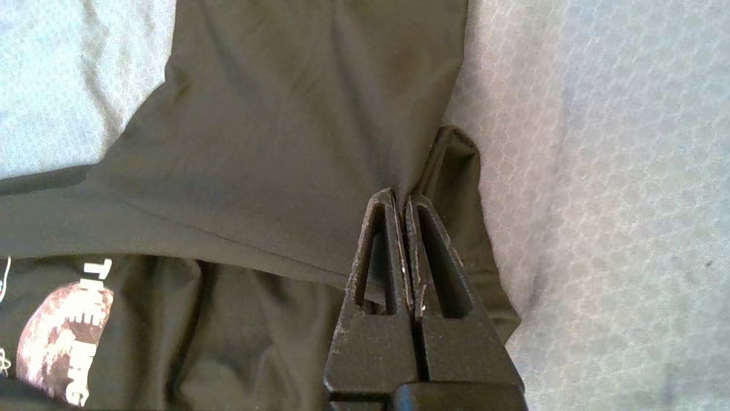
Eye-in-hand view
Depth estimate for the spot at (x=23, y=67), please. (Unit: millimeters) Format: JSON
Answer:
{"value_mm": 289}
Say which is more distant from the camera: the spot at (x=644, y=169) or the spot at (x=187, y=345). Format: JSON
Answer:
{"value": "spot at (x=187, y=345)"}
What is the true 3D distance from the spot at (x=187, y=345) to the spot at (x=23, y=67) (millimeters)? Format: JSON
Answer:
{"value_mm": 276}
